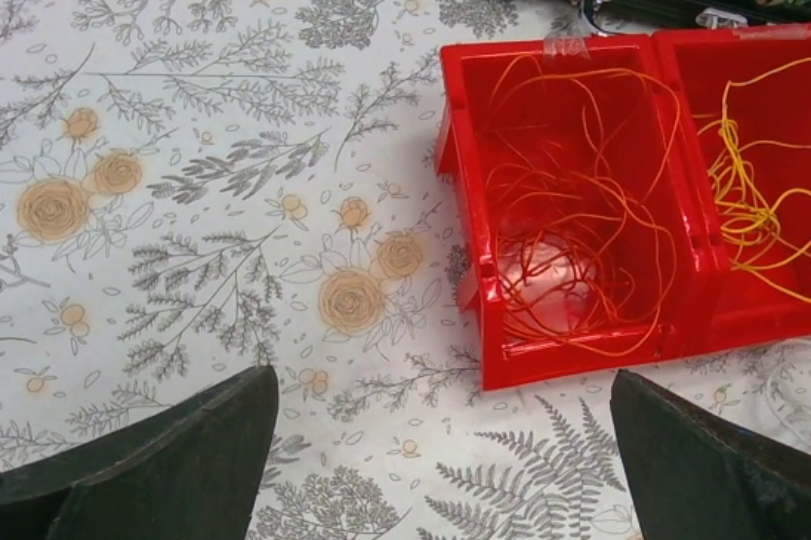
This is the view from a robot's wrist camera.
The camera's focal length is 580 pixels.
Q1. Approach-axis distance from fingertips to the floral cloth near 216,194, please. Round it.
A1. ~0.20 m

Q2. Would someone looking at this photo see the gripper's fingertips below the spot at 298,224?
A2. Yes

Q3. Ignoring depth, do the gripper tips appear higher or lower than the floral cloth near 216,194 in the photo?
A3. Lower

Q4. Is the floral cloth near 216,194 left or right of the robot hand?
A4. Left

